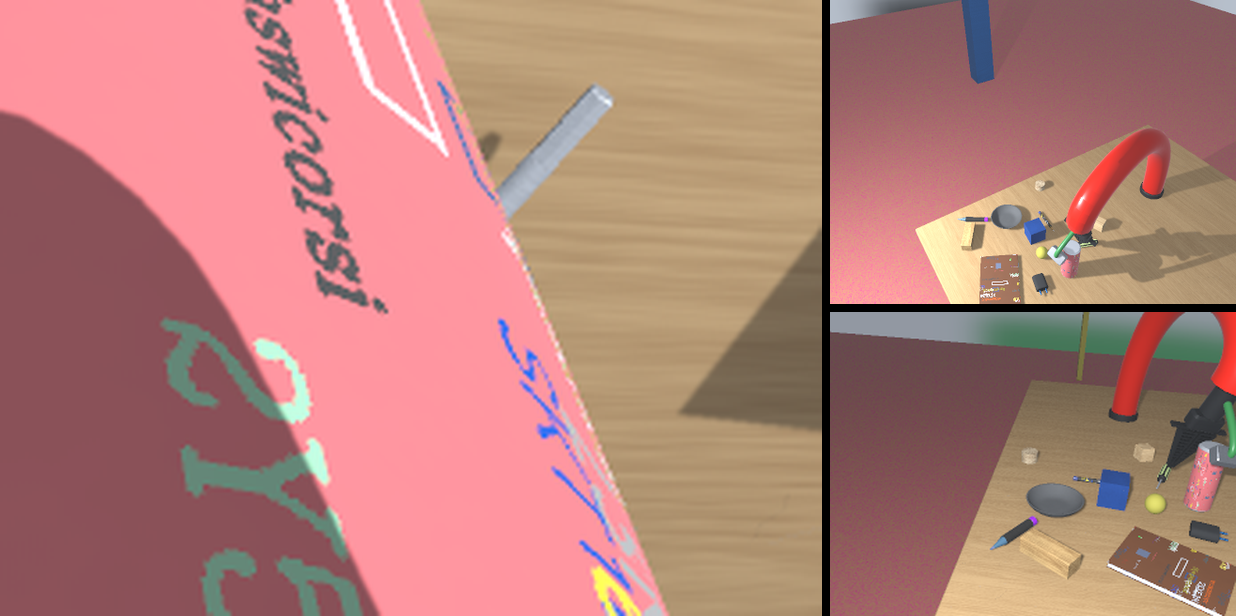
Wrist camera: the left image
[request] Range to point <571, 275>?
A. 10.1 centimetres
B. 19.5 centimetres
C. 37.7 centimetres
[reply] B.
[request] Range to point <685, 293>?
A. 4.9 centimetres
B. 20.3 centimetres
C. 7.9 centimetres
D. 12.6 centimetres
[reply] B.
[request] Range to point <752, 571>?
A. 25.9 centimetres
B. 52.7 centimetres
[reply] A.
[request] Range to point <581, 122>?
A. 4.0 centimetres
B. 8.1 centimetres
C. 2.0 centimetres
D. 16.1 centimetres
[reply] D.
